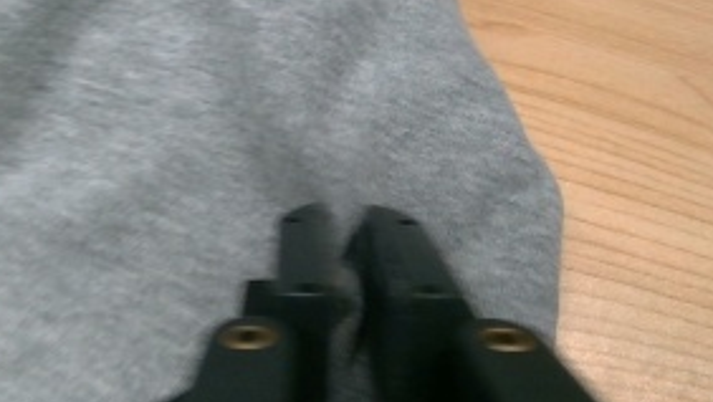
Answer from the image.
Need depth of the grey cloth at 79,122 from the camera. 12.6 centimetres.
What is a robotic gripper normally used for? It is normally used for grasping and holding objects.
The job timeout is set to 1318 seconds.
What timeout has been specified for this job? 1318 seconds
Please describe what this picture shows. A dark two-fingered gripper is positioned over a grey piece of fabric lying on a light wood-grain surface.
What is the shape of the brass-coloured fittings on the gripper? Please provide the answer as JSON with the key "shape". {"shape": "round"}
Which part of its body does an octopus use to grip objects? An octopus grips objects with the suckers on its arms.
